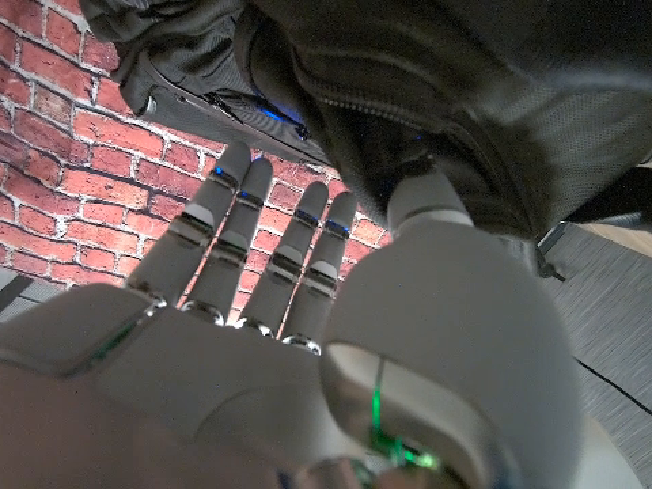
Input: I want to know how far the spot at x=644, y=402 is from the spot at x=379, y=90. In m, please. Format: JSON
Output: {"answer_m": 2.13}
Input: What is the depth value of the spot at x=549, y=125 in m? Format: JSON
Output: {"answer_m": 0.13}
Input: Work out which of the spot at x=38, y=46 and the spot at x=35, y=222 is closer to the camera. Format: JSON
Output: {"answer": "spot at x=38, y=46"}
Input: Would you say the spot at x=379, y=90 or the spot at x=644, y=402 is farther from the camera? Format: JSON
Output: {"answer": "spot at x=644, y=402"}
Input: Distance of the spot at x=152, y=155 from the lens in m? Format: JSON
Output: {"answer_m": 0.72}
